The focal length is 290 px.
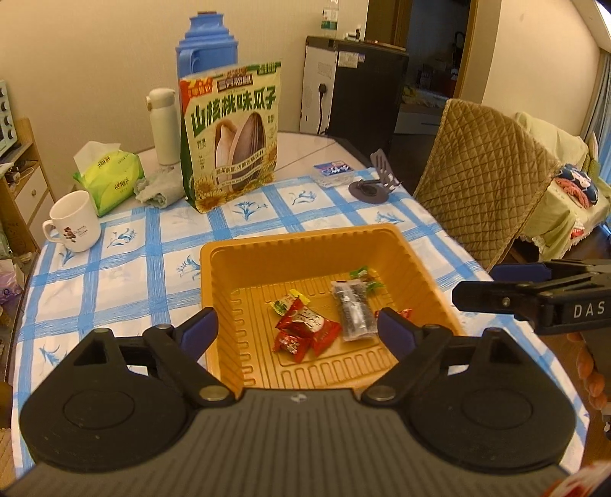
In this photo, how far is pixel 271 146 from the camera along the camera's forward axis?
534 millimetres

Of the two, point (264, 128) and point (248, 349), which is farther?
point (264, 128)

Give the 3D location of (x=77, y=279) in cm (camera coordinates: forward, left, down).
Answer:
(35.6, 35.6, 6.1)

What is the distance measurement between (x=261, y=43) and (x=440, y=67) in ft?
13.159

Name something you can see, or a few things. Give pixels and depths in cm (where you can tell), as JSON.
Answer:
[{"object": "quilted tan cover", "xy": [485, 180], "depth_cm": 73.1}, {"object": "grey metal phone stand", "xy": [376, 184]}, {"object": "green-wrapped sweet", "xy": [363, 277], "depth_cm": 39.1}, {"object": "shallow orange ribbed plastic tray", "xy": [237, 275], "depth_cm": 36.9}, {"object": "tall white insulated flask", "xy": [165, 126], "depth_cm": 56.2}, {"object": "table", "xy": [115, 268], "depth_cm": 38.4}]

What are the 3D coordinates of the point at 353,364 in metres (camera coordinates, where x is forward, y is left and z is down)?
(0.309, -0.066, 0.144)

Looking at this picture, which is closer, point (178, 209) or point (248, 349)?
point (248, 349)

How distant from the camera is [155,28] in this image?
737 millimetres

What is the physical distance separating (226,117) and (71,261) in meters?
0.369

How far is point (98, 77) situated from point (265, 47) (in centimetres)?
68.5

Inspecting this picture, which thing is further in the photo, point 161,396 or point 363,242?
point 363,242

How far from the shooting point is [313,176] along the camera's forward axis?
0.606 m

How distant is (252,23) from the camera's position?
853mm

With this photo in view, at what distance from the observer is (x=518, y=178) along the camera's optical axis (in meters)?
0.628

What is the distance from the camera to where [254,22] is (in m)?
0.851

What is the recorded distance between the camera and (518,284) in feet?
0.416

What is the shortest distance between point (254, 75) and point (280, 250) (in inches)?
11.44

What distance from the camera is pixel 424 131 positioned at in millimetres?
3186
